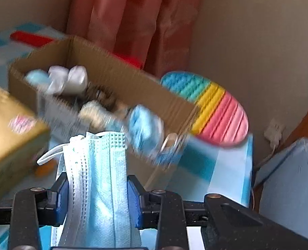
What distance separates the box near (x=175, y=105) from the camera (inches)? A rough figure will do.
Answer:
The depth is 14 inches.
How far away from the viewer does pixel (x=226, y=207) sit (inches)? A rough figure will do.
Answer:
Roughly 3 inches.
The rainbow pop mat near (x=215, y=109) further away than pixel (x=275, y=138)?
Answer:
no
